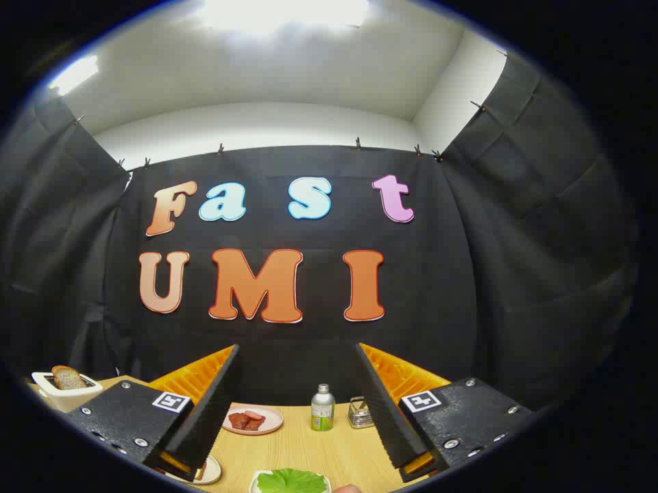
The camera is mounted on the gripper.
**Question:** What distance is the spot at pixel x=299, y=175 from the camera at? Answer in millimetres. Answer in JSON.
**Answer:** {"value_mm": 1093}

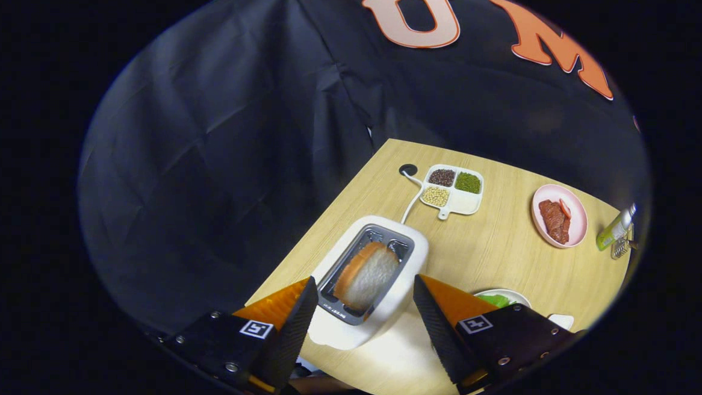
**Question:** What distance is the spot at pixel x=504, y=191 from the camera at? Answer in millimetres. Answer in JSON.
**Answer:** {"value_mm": 414}

